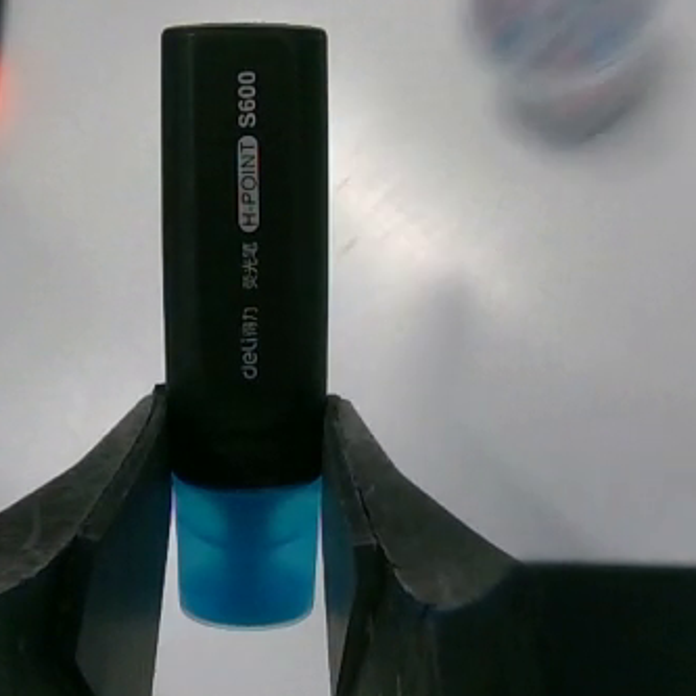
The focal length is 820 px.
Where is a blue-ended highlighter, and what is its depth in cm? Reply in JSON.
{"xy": [245, 86], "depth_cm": 11.5}
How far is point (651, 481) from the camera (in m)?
0.280
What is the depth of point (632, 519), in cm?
28.1
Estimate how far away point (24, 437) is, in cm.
34.6
